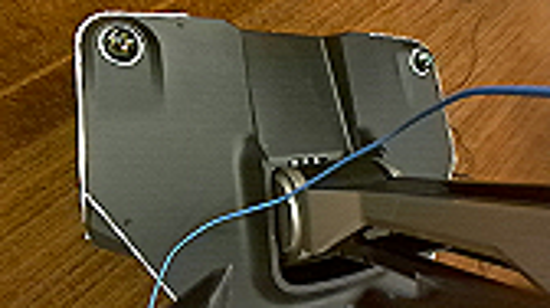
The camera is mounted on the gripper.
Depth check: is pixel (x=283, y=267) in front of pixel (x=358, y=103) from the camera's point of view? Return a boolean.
True
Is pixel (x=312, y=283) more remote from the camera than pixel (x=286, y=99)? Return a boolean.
False
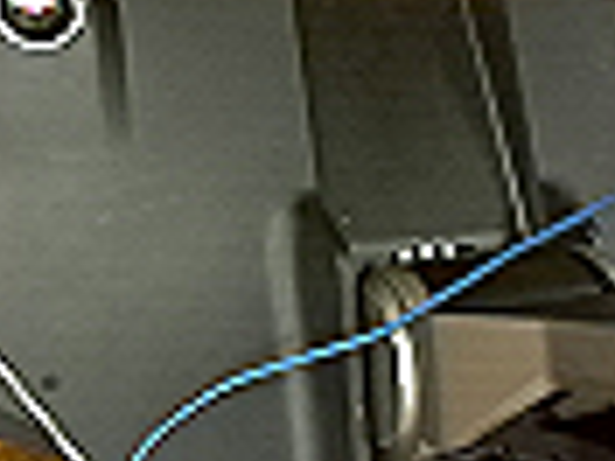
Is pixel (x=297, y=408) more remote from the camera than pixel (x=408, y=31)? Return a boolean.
False
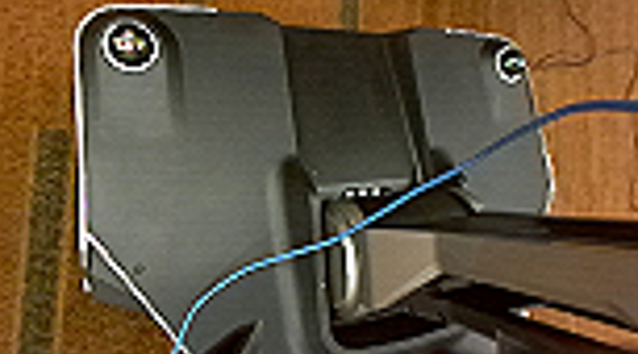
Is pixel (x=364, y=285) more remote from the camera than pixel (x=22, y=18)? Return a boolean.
False
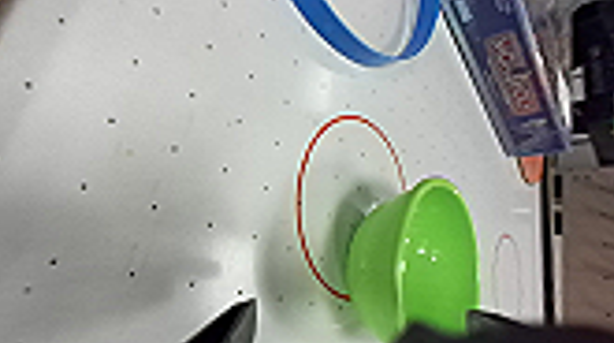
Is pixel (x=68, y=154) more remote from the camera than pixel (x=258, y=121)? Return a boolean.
False
